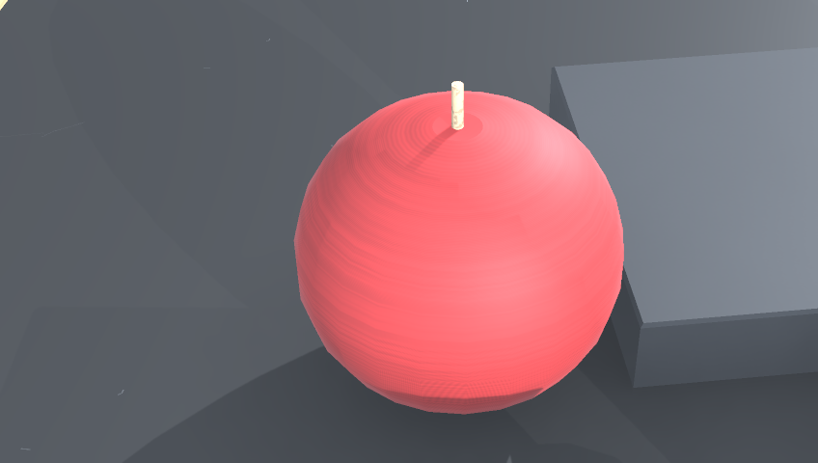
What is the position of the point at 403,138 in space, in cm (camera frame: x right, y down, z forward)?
(-0.1, -1.9, 25.8)

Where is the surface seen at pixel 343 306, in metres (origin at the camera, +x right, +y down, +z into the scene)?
(-0.013, 0.015, 0.255)

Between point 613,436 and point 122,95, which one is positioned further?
point 122,95

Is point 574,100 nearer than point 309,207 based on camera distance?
No

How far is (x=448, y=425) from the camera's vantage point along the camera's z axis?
0.28 meters

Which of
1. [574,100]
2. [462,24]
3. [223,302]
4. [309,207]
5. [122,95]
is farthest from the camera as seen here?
[462,24]

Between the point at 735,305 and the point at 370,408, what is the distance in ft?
0.28

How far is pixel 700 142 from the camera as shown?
33.2 cm

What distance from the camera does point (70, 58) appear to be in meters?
0.41

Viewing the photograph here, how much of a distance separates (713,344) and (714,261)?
2.1 cm

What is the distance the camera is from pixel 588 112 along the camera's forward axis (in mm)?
344

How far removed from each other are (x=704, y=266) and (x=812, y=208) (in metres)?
0.04

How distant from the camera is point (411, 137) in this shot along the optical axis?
0.844 feet

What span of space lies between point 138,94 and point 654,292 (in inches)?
7.45

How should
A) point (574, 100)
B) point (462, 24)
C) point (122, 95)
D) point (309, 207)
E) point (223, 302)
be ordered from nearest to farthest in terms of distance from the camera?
point (309, 207) → point (223, 302) → point (574, 100) → point (122, 95) → point (462, 24)

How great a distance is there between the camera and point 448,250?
244 mm

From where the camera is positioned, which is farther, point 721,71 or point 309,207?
point 721,71

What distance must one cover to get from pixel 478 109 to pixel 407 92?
5.16 inches

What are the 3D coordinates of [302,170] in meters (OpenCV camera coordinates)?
(-0.031, -0.018, 0.362)

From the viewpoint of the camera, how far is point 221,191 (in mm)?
355

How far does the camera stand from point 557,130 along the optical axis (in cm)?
26.6

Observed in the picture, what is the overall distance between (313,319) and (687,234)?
96 mm

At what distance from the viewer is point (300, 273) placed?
268 millimetres
